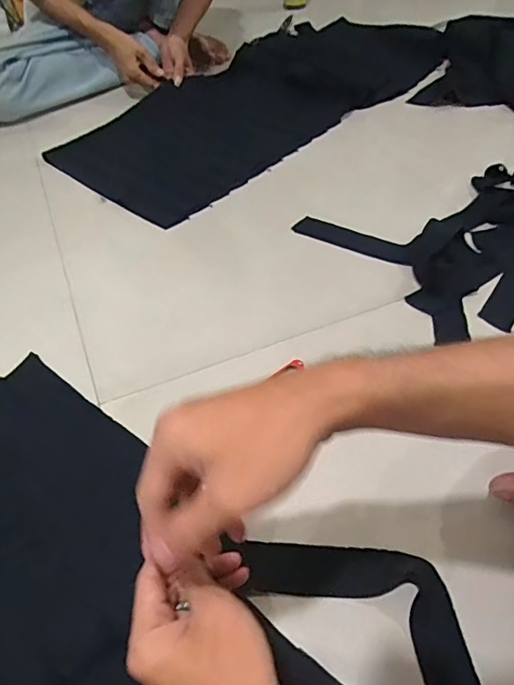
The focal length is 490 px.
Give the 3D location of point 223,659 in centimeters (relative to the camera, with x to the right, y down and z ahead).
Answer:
(-1.9, 18.4, 28.6)

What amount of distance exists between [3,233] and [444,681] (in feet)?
2.772

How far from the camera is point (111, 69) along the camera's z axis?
3.721 feet

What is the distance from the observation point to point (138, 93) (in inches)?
43.55

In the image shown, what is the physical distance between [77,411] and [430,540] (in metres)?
0.398

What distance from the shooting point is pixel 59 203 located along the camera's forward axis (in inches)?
33.15

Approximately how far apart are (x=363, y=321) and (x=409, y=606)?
329mm

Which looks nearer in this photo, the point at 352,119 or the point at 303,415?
the point at 303,415

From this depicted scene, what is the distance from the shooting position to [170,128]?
984 millimetres

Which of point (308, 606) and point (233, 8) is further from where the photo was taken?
point (233, 8)

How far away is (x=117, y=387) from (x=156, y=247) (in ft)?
0.838

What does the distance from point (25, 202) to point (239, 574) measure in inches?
30.40

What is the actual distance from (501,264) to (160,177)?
1.876 ft

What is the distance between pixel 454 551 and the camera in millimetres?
459

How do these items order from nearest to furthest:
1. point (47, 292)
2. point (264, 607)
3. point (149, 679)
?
point (149, 679)
point (264, 607)
point (47, 292)

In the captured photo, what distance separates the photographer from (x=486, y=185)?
0.810m

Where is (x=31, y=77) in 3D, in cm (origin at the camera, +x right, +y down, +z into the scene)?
(-46.8, -55.0, 102.5)

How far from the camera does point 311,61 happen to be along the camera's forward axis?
3.532 ft

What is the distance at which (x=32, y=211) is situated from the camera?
33.43 inches

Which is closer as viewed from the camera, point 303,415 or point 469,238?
point 303,415

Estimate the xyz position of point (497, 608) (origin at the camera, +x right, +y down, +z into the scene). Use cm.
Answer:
(20.4, 22.5, 41.8)

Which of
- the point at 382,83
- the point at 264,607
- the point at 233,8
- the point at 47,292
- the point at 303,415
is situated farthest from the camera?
the point at 233,8

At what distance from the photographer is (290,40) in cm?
118.6
